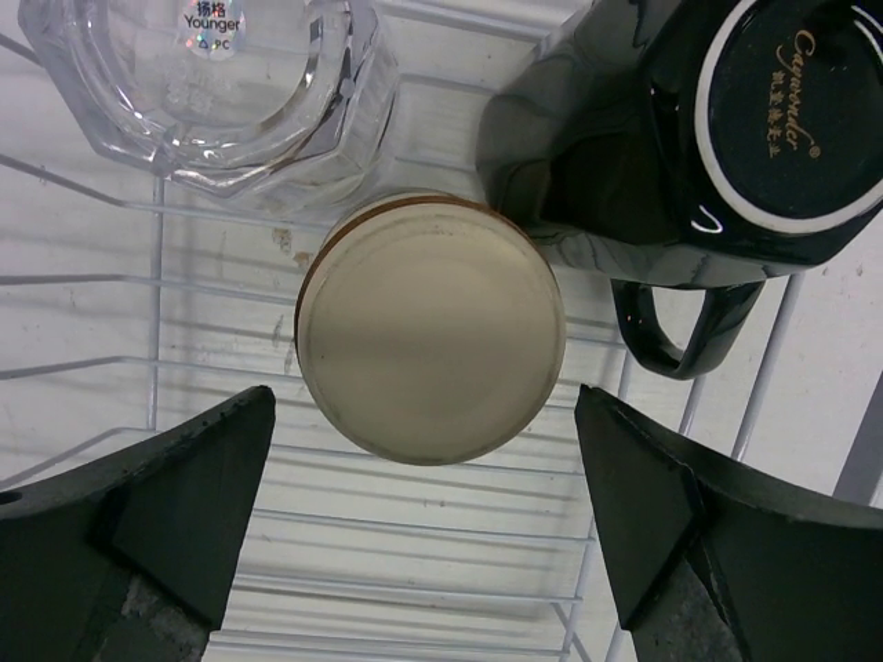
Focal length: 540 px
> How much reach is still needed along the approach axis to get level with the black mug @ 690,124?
1.1 cm
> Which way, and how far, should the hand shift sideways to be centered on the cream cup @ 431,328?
right 0.4 cm
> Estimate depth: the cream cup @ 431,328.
12.5 cm
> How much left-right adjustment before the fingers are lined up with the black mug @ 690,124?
right 5.1 cm
